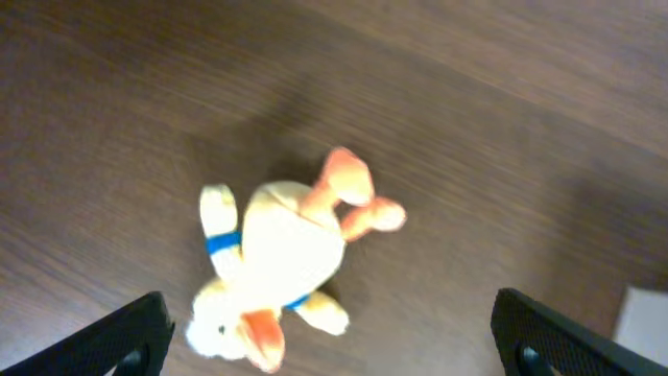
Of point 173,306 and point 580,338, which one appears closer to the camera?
point 580,338

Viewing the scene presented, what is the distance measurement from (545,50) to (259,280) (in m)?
0.287

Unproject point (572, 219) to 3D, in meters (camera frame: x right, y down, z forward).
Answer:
(0.184, 0.024, 0.261)

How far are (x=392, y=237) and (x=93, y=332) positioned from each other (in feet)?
0.676

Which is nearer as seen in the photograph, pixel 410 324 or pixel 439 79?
pixel 410 324

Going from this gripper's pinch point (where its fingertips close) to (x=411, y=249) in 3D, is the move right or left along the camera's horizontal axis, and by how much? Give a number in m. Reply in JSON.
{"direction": "right", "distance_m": 0.058}

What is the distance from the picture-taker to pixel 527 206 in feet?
0.855

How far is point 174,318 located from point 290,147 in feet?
0.484

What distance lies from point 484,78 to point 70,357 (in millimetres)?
296

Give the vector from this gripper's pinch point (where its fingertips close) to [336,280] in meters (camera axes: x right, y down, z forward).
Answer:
(0.002, 0.033, 0.151)

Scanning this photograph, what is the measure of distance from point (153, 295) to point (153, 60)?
0.771ft

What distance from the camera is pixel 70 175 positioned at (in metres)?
0.247

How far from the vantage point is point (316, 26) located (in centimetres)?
27.2

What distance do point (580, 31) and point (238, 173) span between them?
0.306 meters

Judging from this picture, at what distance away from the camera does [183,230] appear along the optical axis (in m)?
0.246

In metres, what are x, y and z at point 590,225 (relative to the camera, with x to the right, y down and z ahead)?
(0.198, 0.028, 0.261)

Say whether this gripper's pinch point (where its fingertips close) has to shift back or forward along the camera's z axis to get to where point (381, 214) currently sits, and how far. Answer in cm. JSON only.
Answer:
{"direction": "forward", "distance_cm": 11.1}

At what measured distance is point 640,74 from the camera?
0.279m

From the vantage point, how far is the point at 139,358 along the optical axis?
82 millimetres

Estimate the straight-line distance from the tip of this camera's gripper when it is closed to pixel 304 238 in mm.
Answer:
92

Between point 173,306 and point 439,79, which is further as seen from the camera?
point 439,79

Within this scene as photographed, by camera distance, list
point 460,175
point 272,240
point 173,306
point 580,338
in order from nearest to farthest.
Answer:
point 580,338, point 272,240, point 173,306, point 460,175

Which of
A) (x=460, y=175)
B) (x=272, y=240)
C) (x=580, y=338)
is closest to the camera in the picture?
(x=580, y=338)

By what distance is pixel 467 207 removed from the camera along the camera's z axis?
0.847ft

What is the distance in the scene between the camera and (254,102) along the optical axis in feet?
0.858

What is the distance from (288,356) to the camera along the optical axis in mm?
238

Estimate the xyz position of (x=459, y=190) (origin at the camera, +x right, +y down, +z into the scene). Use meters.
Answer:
(0.095, 0.001, 0.260)
